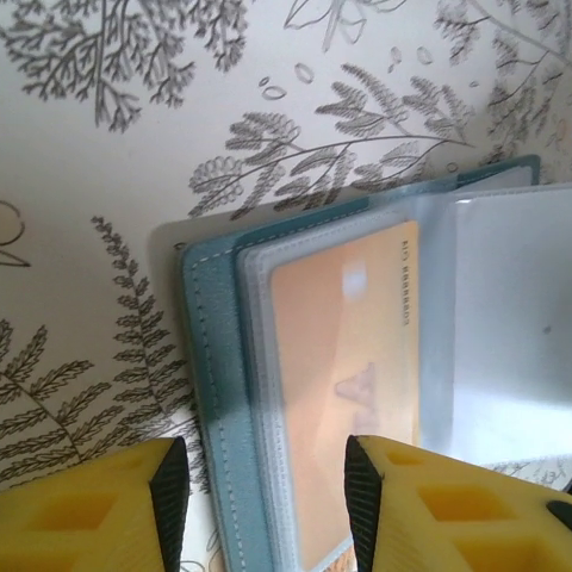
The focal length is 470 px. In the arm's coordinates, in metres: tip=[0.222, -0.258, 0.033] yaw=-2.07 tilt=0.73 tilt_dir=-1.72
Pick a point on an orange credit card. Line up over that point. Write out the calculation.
Orange credit card: pixel (344, 300)
Where the gripper would land: (227, 430)
Error right in the image ≈ 0.031 m
Error up in the image ≈ 0.026 m
Image right, in the arm's axes = (cos(yaw), sin(yaw)) = (cos(-2.07), sin(-2.07)) = (-0.479, -0.878)
Image up, in the arm's axes = (-sin(yaw), cos(yaw)) = (0.878, -0.479)
Move = error right × image right + error up × image up = 0.031 × (-0.479, -0.878) + 0.026 × (0.878, -0.479) = (0.008, -0.040) m
Target = tip + move = (0.222, -0.258) + (0.008, -0.040) = (0.230, -0.298) m
Length of the move = √(0.008² + (-0.040)²) = 0.041 m
Lined up before the move (within 0.02 m)? 0.041 ≥ 0.02, so no
